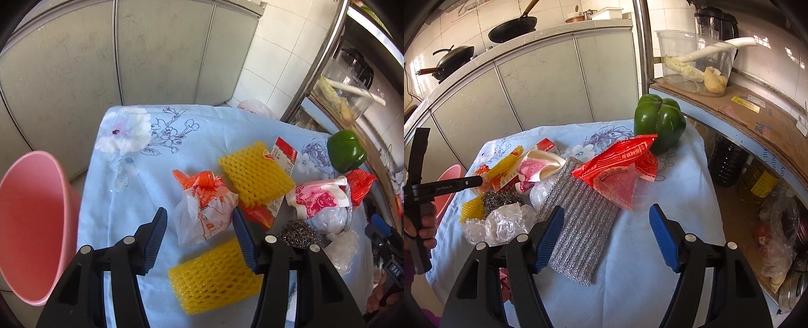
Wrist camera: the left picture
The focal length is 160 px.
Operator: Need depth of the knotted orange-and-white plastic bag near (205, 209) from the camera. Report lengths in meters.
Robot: ~0.115 meters
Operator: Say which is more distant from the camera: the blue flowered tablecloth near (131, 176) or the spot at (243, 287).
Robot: The blue flowered tablecloth near (131, 176)
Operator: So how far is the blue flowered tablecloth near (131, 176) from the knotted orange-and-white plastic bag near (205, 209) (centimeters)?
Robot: ~9.1 centimeters
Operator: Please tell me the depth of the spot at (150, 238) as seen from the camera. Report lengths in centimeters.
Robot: ~7.9 centimeters
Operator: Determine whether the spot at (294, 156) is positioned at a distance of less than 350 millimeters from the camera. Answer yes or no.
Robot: Yes
